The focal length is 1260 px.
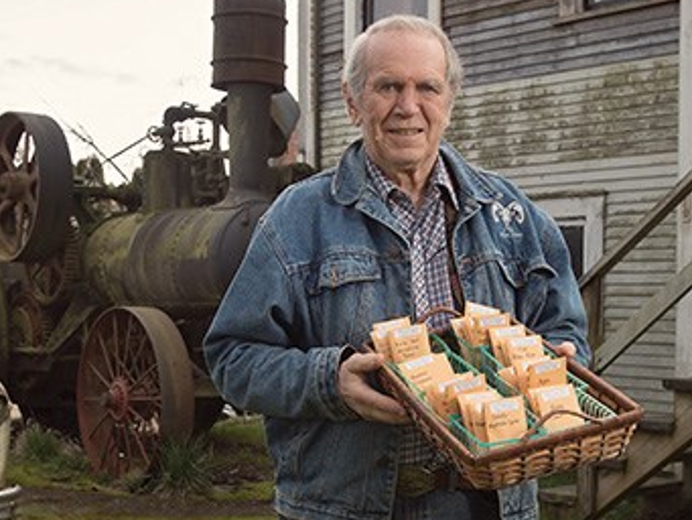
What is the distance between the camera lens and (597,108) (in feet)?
30.8

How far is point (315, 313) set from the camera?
2.61 metres

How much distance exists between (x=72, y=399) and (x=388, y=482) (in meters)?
9.66

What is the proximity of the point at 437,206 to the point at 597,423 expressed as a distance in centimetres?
61

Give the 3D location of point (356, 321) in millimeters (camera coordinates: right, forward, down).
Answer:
(20, 2579, 127)

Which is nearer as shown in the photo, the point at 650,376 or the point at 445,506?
the point at 445,506

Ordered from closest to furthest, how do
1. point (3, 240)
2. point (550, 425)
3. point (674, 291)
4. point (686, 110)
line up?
point (550, 425) → point (674, 291) → point (686, 110) → point (3, 240)

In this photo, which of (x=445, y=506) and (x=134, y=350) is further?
(x=134, y=350)

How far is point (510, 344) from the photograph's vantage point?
2468mm

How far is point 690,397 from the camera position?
272 inches

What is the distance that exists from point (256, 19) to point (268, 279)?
7558 mm

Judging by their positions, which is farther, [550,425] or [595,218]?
[595,218]

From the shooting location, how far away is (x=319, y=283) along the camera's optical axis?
8.48ft

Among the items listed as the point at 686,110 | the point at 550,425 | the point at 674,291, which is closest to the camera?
the point at 550,425

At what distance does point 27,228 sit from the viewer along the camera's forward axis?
1086 cm

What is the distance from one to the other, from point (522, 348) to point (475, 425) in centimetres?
23

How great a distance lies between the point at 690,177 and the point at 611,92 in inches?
101

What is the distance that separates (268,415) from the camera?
2.56 m

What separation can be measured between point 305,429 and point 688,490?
5792 mm

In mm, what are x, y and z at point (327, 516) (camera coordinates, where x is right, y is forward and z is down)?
(-37, 2500, 512)

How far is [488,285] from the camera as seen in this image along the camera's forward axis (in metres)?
2.67

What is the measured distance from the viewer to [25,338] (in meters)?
11.4

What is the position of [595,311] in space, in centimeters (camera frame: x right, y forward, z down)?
(140, 714, 29)
